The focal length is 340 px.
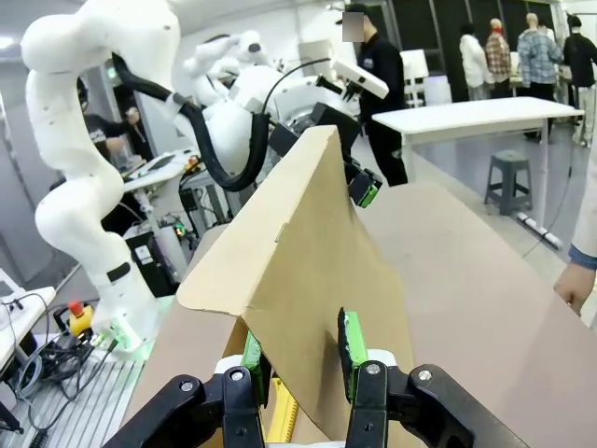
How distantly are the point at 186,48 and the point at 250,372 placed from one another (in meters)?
6.121

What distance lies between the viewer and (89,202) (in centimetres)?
56.7

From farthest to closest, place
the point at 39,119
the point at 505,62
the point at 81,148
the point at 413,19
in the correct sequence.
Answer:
the point at 413,19, the point at 505,62, the point at 81,148, the point at 39,119

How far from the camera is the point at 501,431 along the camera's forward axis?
76mm

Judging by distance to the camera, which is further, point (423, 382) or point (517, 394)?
point (517, 394)

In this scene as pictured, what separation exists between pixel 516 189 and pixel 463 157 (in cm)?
144.9

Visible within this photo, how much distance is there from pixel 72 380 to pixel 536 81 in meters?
4.598

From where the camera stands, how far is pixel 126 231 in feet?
8.141

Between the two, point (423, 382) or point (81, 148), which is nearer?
point (423, 382)

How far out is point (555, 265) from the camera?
60.29 inches

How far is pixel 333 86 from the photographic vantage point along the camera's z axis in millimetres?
386

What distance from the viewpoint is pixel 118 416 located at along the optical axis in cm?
51.6

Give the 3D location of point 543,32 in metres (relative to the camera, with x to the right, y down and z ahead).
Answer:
(2.766, -2.272, 2.602)

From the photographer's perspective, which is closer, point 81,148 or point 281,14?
point 81,148

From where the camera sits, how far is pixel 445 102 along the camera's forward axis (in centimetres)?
409.7

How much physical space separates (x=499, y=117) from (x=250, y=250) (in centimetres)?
165.2

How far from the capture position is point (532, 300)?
374mm

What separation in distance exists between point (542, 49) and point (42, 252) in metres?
5.973

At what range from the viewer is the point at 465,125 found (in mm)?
1358

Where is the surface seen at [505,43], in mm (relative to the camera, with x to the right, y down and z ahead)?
(2847, -2618, 3533)

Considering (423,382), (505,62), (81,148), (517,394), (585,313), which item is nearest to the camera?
(423,382)

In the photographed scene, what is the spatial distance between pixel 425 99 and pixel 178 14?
3636 mm

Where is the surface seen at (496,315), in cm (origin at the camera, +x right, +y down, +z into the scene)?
(25.4, 10.5, 37.5)
